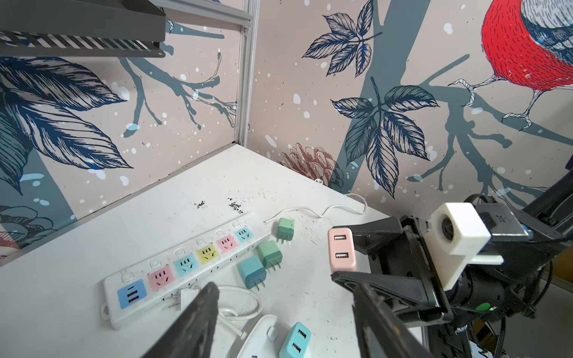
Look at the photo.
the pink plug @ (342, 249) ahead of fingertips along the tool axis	0.088 metres
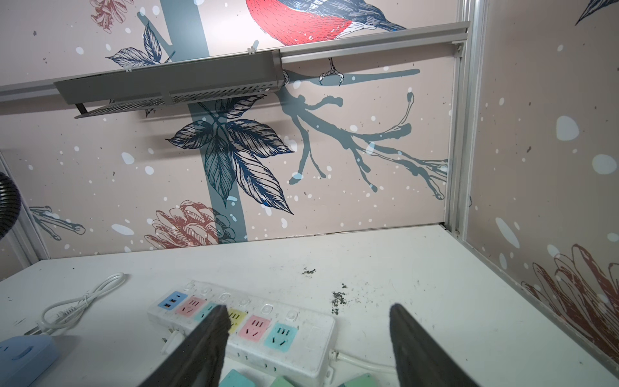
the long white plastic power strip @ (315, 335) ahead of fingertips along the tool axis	0.108 metres
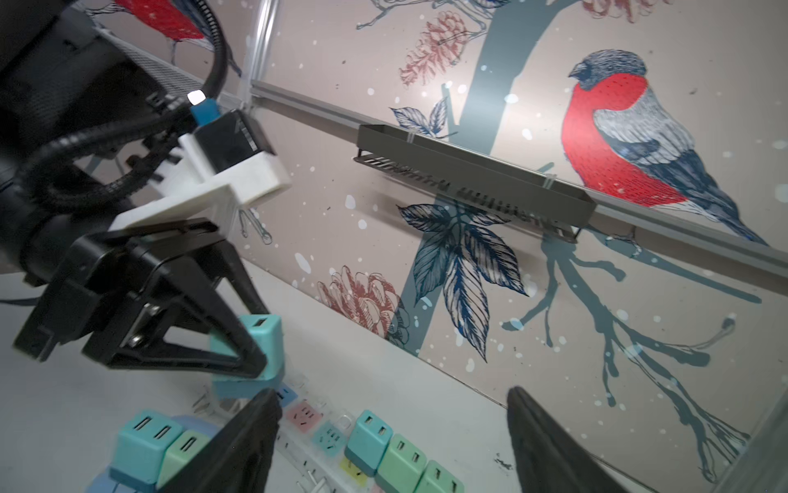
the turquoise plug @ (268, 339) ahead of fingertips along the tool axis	0.073 metres
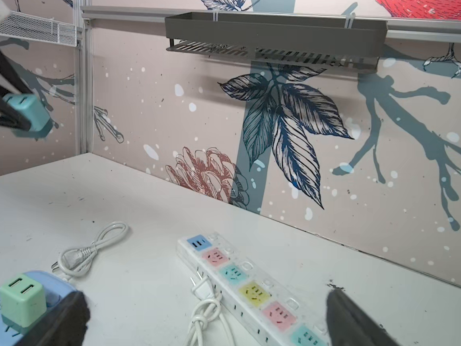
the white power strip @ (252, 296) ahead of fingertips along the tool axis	0.184 metres
